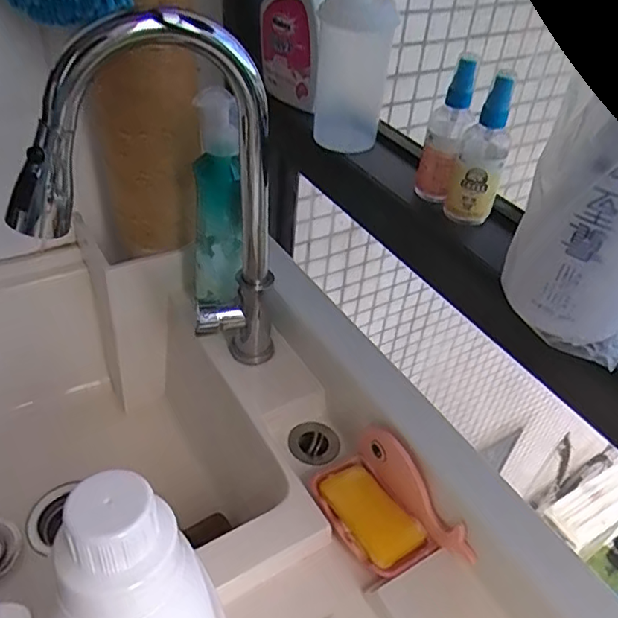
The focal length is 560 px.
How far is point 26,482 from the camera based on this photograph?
0.893 metres

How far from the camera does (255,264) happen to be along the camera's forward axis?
2.058 feet

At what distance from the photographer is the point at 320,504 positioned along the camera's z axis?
1.850 feet

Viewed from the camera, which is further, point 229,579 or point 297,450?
point 297,450

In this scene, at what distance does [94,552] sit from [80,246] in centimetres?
67.8

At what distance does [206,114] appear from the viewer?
1.894ft

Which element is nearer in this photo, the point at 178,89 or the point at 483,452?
the point at 178,89

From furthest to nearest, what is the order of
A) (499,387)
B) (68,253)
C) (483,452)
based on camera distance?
(483,452) > (499,387) > (68,253)

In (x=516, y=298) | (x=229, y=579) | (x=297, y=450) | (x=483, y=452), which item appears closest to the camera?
(x=516, y=298)

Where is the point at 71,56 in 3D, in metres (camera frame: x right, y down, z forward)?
(-0.176, -0.188, 0.418)

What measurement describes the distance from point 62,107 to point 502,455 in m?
2.533

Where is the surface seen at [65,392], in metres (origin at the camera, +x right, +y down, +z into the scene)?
(-0.376, 0.130, 0.872)

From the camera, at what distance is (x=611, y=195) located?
1.158 feet

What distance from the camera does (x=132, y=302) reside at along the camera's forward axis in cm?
79.2

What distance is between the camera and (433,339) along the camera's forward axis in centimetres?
160.7

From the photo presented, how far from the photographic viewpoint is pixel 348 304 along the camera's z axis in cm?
130.0

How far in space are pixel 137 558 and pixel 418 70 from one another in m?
0.956

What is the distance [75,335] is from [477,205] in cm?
61.9

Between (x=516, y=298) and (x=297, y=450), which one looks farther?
(x=297, y=450)

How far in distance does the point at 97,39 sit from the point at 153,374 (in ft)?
1.810

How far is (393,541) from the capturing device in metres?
0.536

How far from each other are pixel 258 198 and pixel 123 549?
0.397 metres

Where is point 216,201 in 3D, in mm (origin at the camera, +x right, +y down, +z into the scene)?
(-109, -126, 662)
